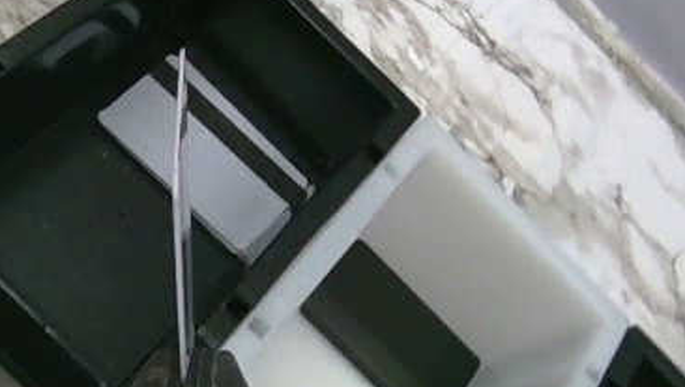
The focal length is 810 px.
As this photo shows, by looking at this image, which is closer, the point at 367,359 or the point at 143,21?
the point at 143,21

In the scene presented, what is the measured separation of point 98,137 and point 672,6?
15.34 inches

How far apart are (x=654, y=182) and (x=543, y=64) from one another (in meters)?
0.098

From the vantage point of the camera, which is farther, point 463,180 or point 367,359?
point 367,359

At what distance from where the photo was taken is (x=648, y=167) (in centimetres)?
52.7

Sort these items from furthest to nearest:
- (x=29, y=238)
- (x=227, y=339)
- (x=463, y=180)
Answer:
(x=463, y=180)
(x=29, y=238)
(x=227, y=339)

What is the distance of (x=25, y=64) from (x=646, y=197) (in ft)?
1.255

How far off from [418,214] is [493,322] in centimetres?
6.4

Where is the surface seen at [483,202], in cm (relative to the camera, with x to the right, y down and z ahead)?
(5.5, 0.4, 33.9)

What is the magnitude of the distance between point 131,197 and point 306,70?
0.092 metres

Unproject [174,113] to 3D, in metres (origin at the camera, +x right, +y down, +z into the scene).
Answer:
(-0.077, -0.036, 0.365)

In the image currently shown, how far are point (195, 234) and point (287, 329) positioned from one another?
0.191 feet

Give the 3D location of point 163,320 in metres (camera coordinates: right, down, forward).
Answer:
(-0.074, 0.053, 0.327)

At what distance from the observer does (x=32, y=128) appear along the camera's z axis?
0.319m

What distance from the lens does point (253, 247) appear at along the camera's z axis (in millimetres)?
358

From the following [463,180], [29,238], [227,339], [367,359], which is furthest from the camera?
[367,359]

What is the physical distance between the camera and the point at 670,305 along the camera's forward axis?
486 millimetres

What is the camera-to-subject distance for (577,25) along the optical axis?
55.4 centimetres

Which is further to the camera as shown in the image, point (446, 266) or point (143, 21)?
point (446, 266)

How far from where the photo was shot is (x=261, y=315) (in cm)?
26.5

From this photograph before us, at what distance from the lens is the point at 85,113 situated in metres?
0.344

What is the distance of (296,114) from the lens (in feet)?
1.212

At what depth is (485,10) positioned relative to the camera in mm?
513
